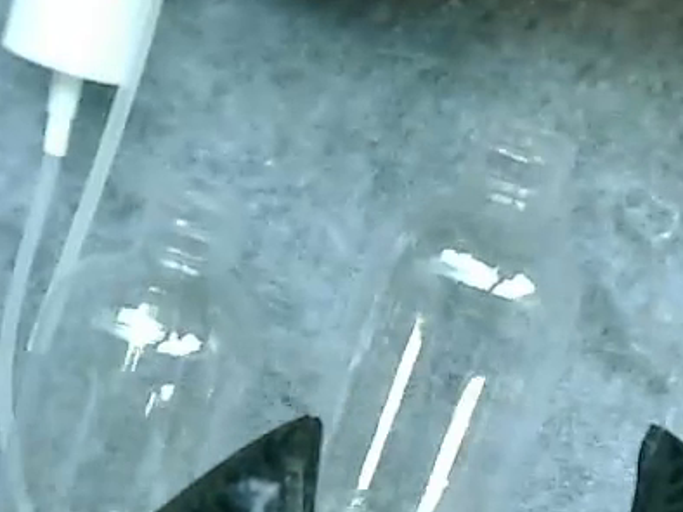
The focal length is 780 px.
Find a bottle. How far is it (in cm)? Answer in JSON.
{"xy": [456, 365], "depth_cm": 17.1}
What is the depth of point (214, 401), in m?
0.176
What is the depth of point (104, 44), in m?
0.141
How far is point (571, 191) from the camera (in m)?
0.160
